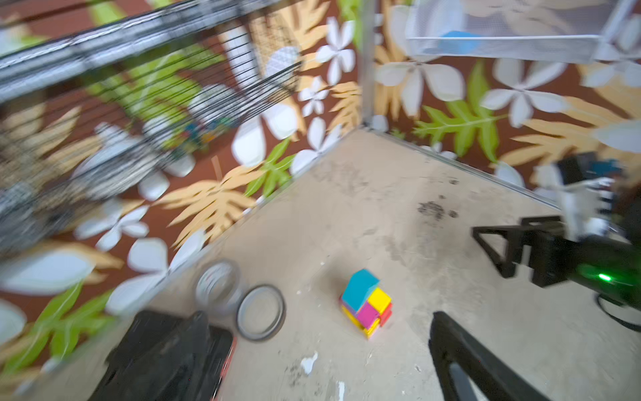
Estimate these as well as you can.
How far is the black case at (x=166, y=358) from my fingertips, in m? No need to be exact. around 0.05 m
